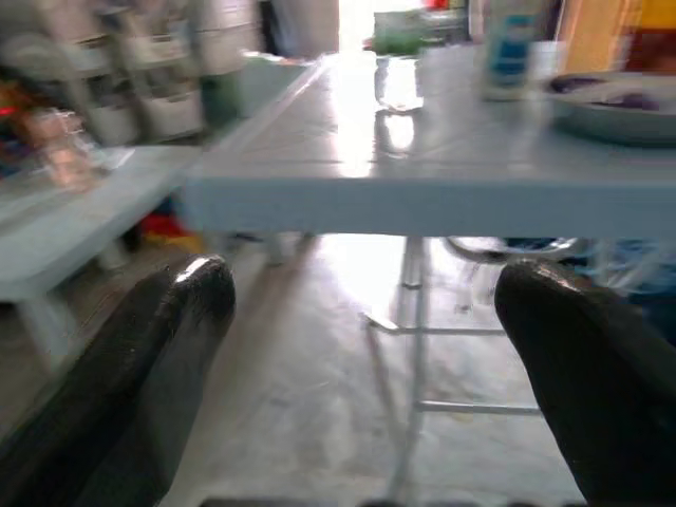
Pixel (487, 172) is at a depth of 31 cm.
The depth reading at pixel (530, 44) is 44 cm.
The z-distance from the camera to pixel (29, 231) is 94 cm.
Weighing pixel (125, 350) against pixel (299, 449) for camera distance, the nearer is pixel (125, 350).
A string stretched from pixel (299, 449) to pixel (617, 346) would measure 101 cm.
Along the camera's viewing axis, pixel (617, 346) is 6 cm out.
